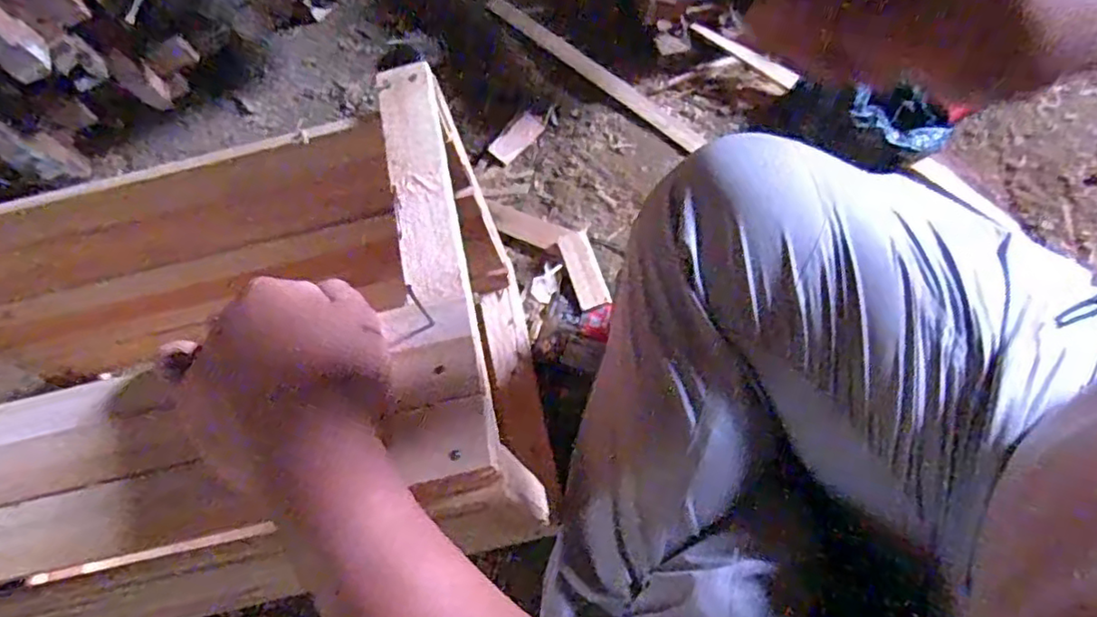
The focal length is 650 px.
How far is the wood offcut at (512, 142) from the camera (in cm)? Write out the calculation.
Edge pixels: (540, 115), (497, 160)
Actual size ≈ 8.2 cm
Apparent size = √((540 − 497)² + (160 − 115)²) = 62 px
Distance from the camera = focal length × actual size / apparent size = 650 × 8.2 / 62 = 86.0 cm
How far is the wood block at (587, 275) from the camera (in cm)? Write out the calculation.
Edge pixels: (570, 231), (598, 305)
Actual size ≈ 9.2 cm
Apparent size = √((598 − 570)² + (305 − 231)²) = 79 px
Distance from the camera = focal length × actual size / apparent size = 650 × 9.2 / 79 = 75.7 cm
